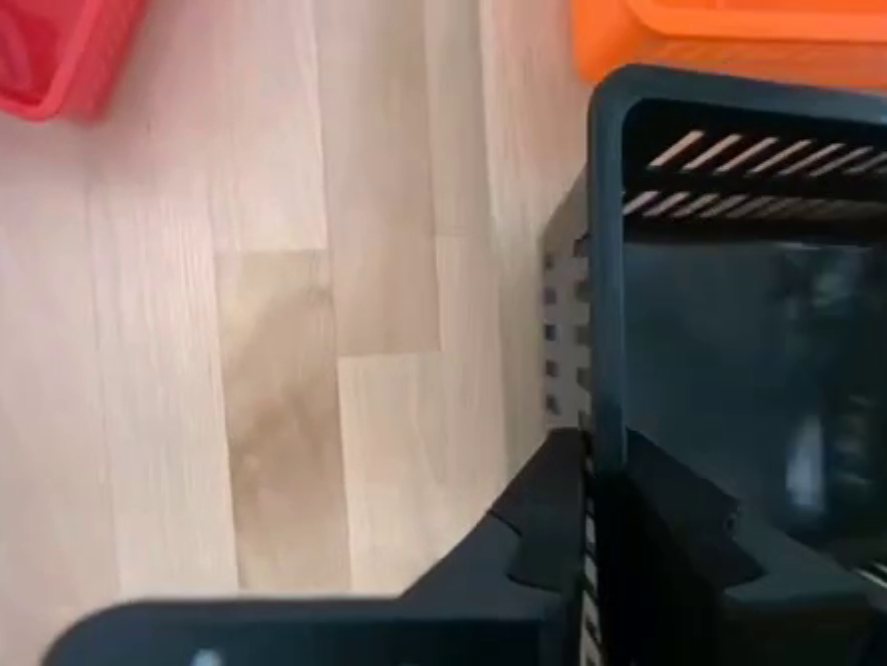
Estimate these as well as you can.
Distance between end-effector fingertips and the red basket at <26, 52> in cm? about 28.1 centimetres
